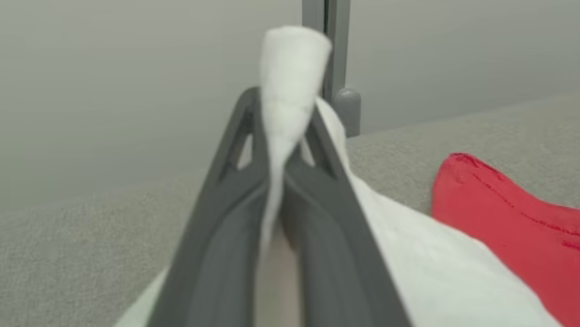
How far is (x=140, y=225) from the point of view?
32.3cm

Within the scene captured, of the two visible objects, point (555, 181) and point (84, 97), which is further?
point (84, 97)

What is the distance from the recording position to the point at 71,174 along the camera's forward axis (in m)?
0.636

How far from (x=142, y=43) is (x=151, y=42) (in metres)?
0.010

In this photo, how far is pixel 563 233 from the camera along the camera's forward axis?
28.8 centimetres

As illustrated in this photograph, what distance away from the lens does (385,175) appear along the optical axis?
35.2 centimetres

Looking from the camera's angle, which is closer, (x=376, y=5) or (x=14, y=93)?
(x=14, y=93)

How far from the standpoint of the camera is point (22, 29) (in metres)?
0.513

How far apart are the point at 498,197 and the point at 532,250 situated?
0.042m

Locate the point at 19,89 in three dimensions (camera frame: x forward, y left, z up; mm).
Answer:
(552, 301, 81)

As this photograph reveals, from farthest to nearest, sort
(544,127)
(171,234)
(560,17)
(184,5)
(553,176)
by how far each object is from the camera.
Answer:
(560,17) > (184,5) > (544,127) > (553,176) > (171,234)

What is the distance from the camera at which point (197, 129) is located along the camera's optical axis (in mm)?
647

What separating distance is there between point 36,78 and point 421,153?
0.424 meters

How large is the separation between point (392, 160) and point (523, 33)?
45.9cm

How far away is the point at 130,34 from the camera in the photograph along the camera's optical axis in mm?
548

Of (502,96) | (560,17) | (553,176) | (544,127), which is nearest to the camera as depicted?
(553,176)

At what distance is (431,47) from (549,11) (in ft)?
0.606

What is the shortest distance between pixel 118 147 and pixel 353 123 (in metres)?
0.309

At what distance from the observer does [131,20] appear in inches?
21.19

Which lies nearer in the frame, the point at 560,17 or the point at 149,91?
the point at 149,91

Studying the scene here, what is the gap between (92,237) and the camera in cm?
31.5

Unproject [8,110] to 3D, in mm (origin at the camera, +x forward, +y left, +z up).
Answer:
(563, 317, 59)

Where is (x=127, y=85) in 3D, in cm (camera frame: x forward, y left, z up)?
(58.3, 19.0, 9.0)
